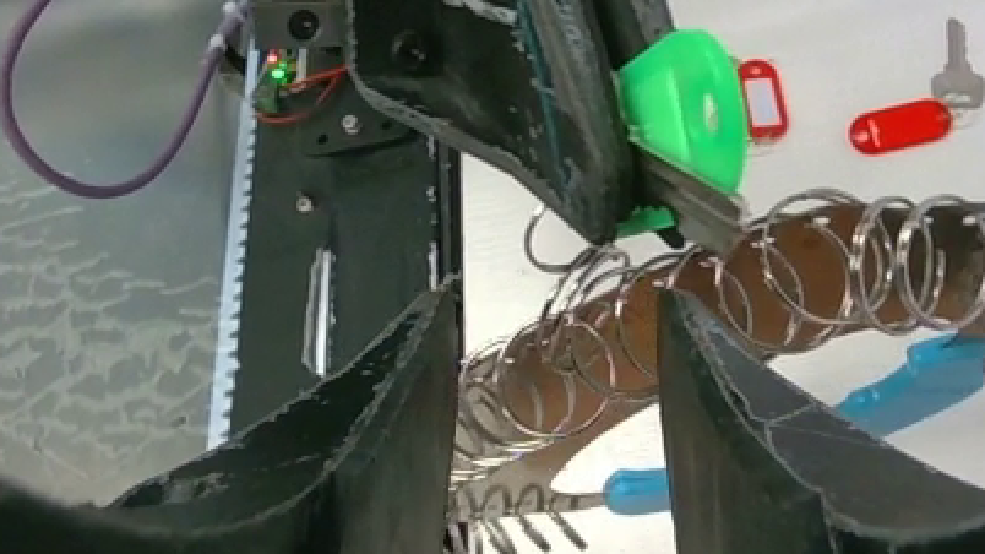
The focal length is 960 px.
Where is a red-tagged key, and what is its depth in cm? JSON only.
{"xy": [910, 123], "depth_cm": 46.4}
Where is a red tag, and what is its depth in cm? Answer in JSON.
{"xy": [758, 74], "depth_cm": 50.0}
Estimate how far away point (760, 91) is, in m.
0.495
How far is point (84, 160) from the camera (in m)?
0.603
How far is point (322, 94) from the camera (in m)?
0.562
